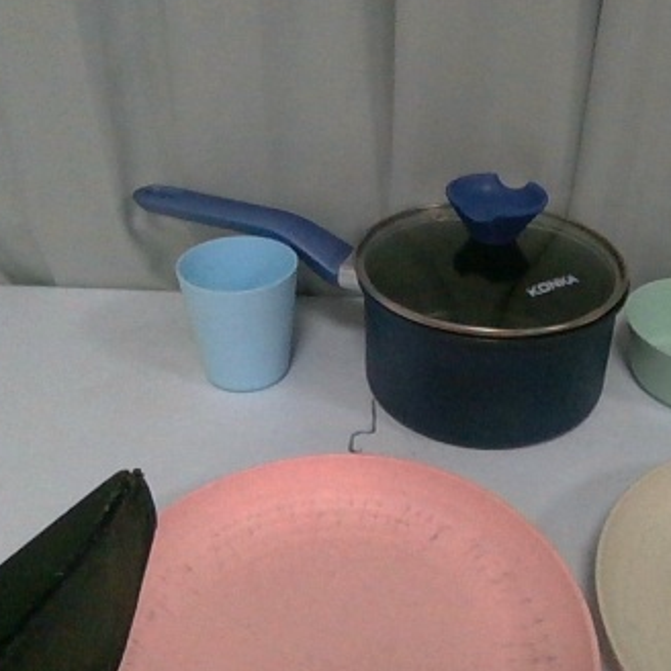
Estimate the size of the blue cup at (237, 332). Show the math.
Physical span ≈ 10.2 cm
Edges: (237, 236), (237, 389)
Span in the image = 389 - 236 = 153 px
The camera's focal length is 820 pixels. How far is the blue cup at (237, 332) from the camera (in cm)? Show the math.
Depth = focal length * physical span / span in the image = 820 * 10.2 / 153 = 54.7 cm
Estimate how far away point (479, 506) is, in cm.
42.5
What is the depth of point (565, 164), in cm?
56.3
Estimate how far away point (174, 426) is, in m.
0.52
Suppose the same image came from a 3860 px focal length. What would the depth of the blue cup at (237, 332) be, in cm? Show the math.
Depth = focal length * physical span / span in the image = 3860 * 10.2 / 153 = 257.3 cm
